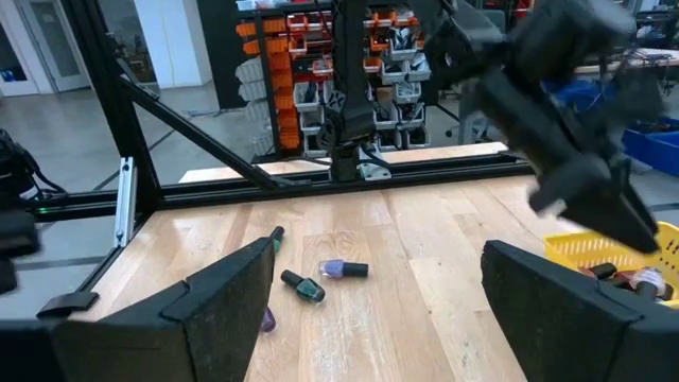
Is the nail polish bottle at (x=310, y=291) found on the right side of the jaws from the camera's view? True or false?
False

Project the fingertip-to-nail polish bottle at (x=310, y=291) vector onto the approach axis: how long is it? [inches] No need to be exact.
9 inches

how far till the fingertips are even with the dark cap at (x=354, y=270)
[inches] No need to be exact.
11 inches

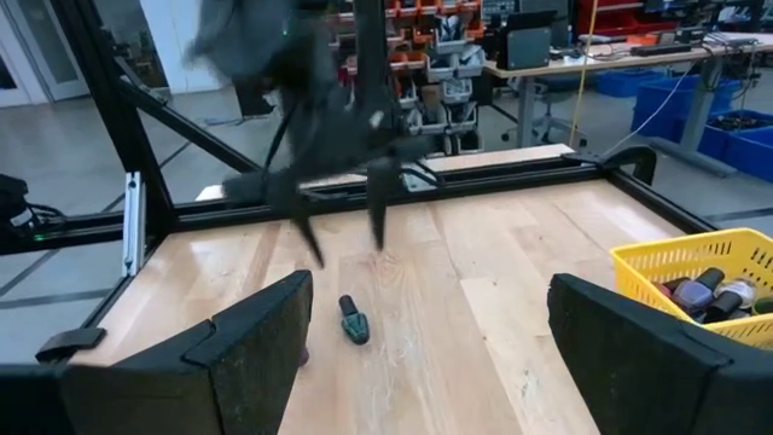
Is the nail polish bottle at (x=693, y=295) found on the right side of the jaws from the camera's view? True or false?
True

Project the fingertip-to-nail polish bottle at (x=693, y=295) vector onto the approach axis: how long is it? [inches] No need to be exact.
8 inches

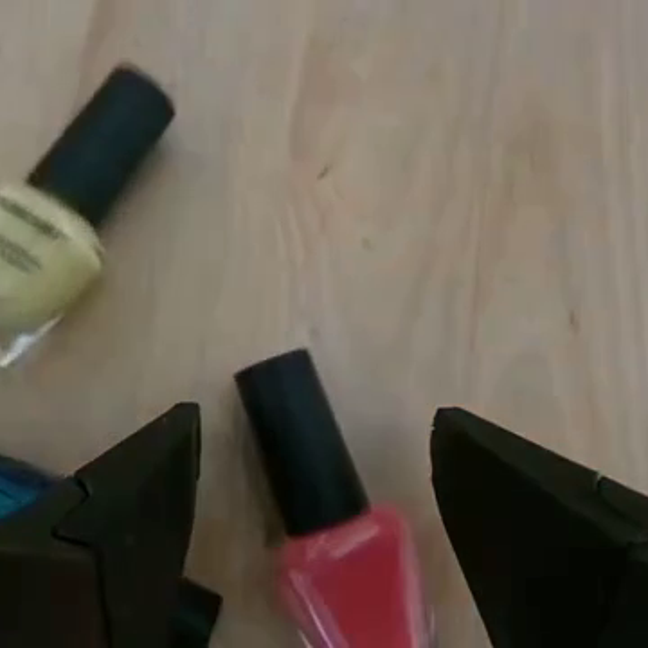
Is the yellow bottle at (x=22, y=269) found on the right side of the jaws from the camera's view? True or false?
False

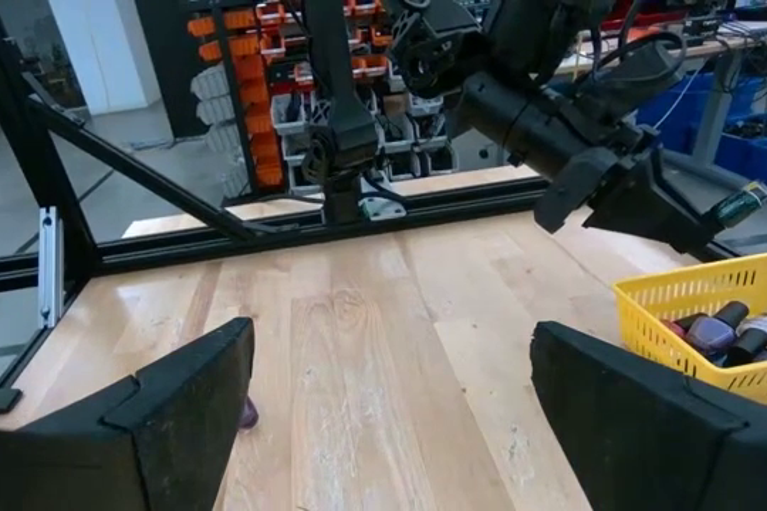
Is the nail polish bottle at (x=712, y=334) found on the right side of the jaws from the camera's view? True or false?
True

